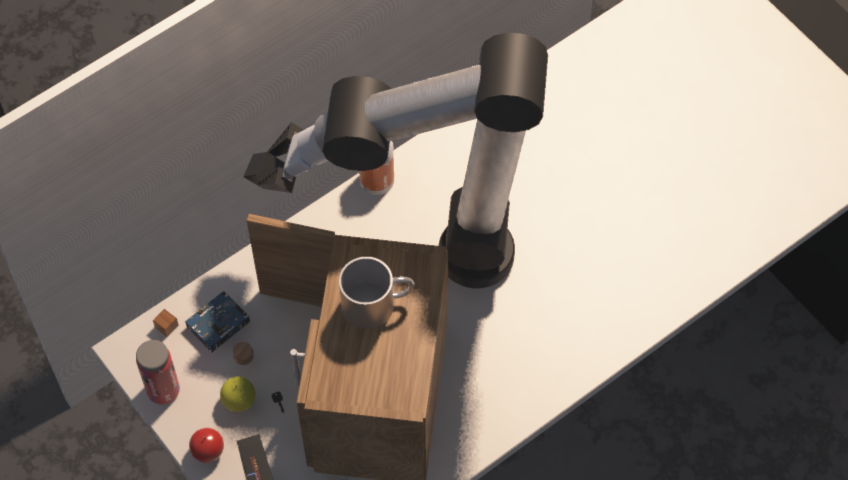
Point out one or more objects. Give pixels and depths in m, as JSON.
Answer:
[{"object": "cube", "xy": [165, 322], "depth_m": 3.351}, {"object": "jar", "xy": [157, 372], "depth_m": 3.189}]

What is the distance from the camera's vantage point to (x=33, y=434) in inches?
165.87

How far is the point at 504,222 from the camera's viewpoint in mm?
3333

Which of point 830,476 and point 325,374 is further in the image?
point 830,476

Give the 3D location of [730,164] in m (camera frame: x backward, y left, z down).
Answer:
(-3.544, -0.590, -0.145)

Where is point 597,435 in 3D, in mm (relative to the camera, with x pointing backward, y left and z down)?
(-4205, -396, 446)

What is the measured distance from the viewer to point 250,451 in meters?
3.066

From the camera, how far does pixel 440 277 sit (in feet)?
10.211

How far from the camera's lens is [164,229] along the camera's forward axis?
12.851 ft

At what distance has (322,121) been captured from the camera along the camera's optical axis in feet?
10.083

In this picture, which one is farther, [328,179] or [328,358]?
[328,179]

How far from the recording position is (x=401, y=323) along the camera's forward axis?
3.071 meters

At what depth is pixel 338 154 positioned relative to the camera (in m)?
3.038

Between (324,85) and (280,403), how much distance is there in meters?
0.865

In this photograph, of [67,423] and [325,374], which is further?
[67,423]

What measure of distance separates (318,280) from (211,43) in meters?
0.539

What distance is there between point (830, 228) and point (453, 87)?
1.412 meters

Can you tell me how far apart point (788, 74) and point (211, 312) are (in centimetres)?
123.3
